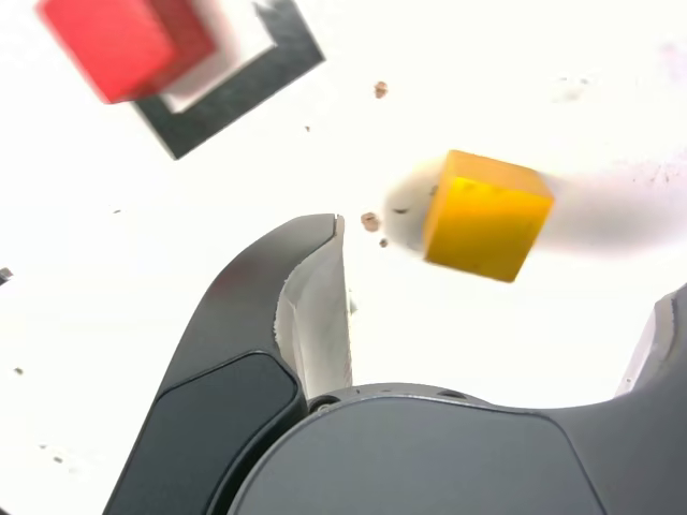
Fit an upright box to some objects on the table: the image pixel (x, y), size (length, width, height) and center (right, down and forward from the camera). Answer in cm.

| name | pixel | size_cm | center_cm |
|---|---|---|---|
| yellow cube | [484, 217] | [4.0, 4.0, 4.3] | [5.9, -2.2, 18.5] |

